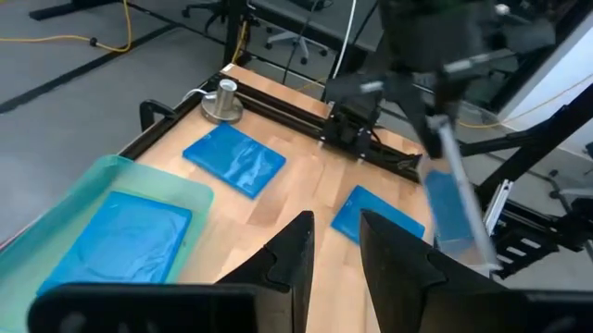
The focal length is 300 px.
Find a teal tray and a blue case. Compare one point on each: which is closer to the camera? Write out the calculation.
Teal tray: pixel (31, 255), depth ≈ 40.4 cm
Blue case: pixel (227, 153), depth ≈ 64.8 cm
Depths: 40.4 < 64.8
Closer: teal tray
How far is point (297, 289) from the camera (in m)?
0.065
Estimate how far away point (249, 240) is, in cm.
52.7
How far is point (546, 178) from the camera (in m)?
2.670
